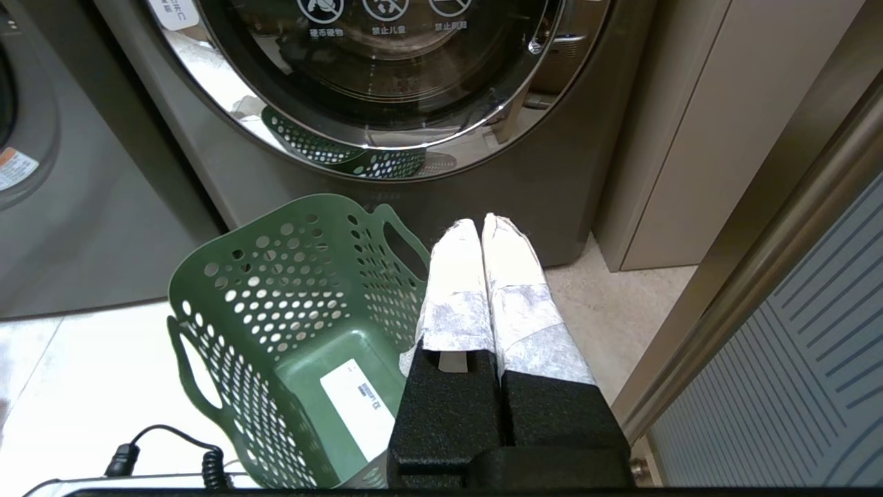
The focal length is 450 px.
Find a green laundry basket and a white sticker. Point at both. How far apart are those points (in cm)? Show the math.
Green laundry basket: pixel (295, 294), depth ≈ 72.1 cm
White sticker: pixel (363, 411), depth ≈ 72.8 cm
Gap across the image ≈ 21.9 cm
Depth gap = 72.8 − 72.1 = 0.7 cm
Total distance = √(gap across the image² + depth gap²) = √(21.9² + 0.7²) = 21.9 cm
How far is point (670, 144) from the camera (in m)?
0.639
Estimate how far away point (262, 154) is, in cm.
63.2
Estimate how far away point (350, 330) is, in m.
0.810
